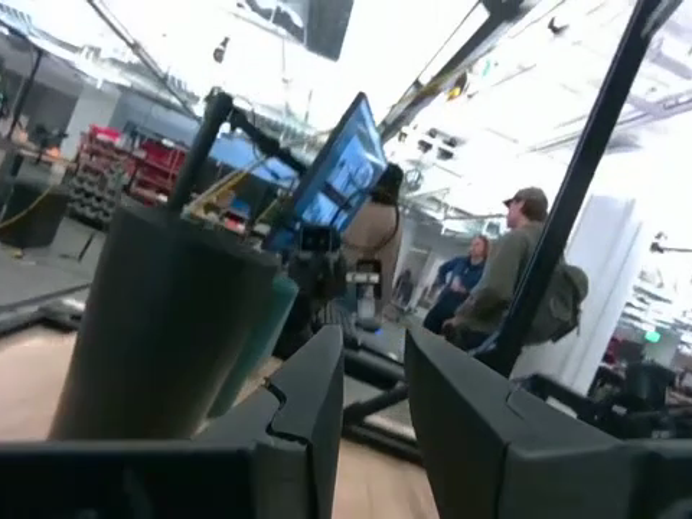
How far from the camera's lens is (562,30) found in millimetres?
3223

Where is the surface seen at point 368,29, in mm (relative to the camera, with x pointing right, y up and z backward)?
(174, 1813, -3690)

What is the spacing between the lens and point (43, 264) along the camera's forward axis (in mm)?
3401

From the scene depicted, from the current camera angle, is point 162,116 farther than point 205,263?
Yes

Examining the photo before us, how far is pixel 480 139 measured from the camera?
4.89 m

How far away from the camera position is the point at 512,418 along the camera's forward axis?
64 millimetres

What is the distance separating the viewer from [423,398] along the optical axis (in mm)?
88

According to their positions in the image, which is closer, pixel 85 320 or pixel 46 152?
pixel 85 320

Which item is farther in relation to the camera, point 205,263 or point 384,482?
point 384,482

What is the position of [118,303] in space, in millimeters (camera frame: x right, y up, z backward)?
(-92, -18, -185)

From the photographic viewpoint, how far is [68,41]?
4347mm

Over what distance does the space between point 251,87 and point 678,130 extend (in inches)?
145.20

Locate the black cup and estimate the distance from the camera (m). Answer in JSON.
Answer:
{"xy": [163, 332], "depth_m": 0.188}

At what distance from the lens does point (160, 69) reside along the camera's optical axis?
15.035 ft

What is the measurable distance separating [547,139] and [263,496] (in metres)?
4.96

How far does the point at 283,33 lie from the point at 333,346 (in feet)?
16.16

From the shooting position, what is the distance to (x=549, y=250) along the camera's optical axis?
2.595 feet

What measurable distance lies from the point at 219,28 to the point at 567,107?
326.6 centimetres
